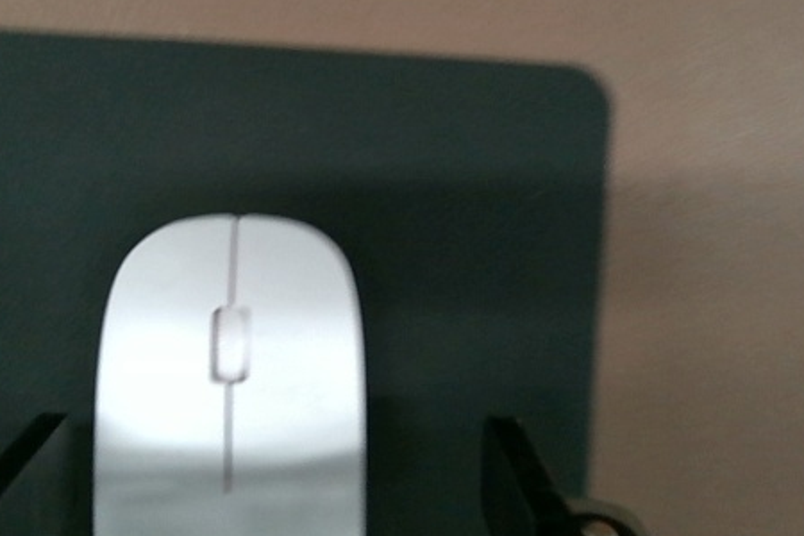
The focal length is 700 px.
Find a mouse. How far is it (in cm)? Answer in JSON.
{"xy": [231, 447], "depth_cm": 14.2}
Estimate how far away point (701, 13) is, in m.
0.174
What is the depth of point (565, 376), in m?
0.173
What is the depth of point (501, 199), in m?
0.171
